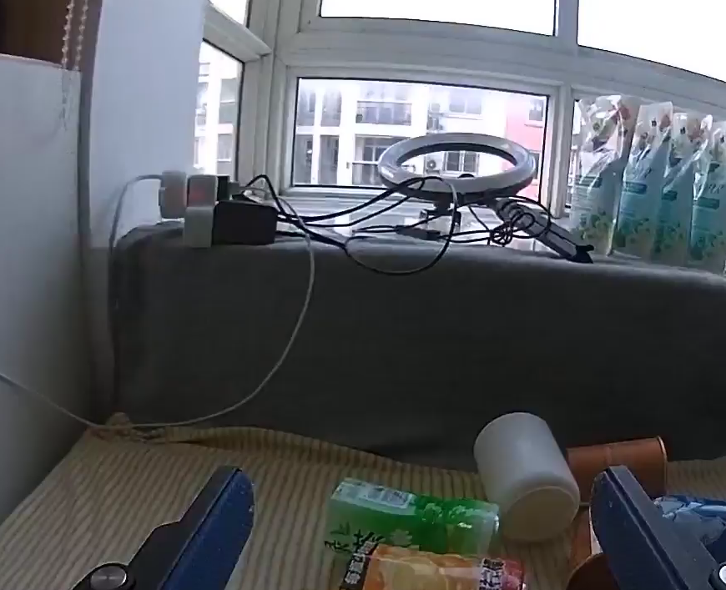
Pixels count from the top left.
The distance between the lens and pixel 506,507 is 339 mm.
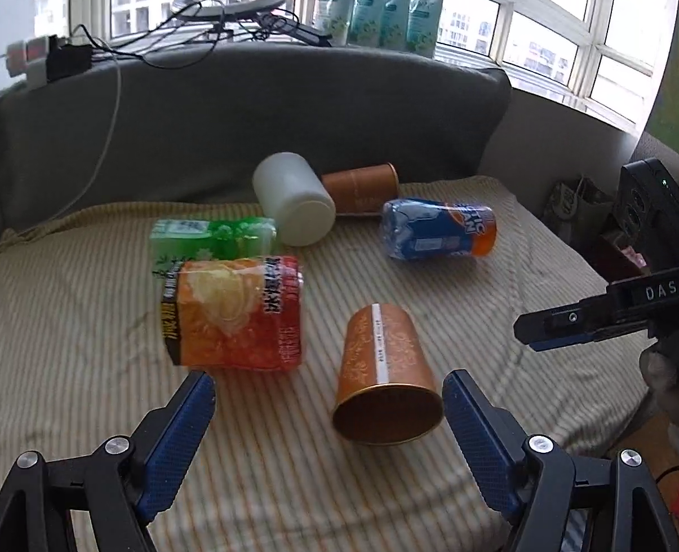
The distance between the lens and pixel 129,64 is 302 mm.
